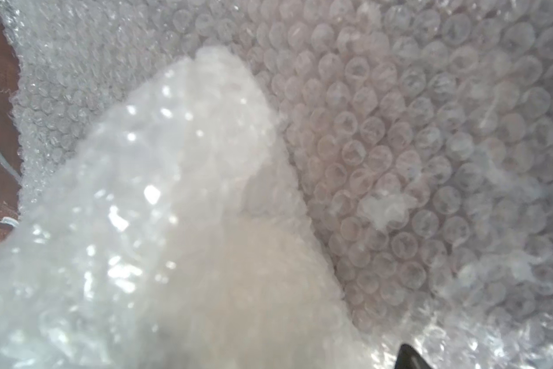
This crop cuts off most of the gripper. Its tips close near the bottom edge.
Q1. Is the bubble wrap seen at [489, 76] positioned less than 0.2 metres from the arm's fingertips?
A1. yes

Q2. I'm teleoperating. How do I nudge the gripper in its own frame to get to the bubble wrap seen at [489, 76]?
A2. right: 0.069 metres, up: 0.074 metres and forward: 0.050 metres

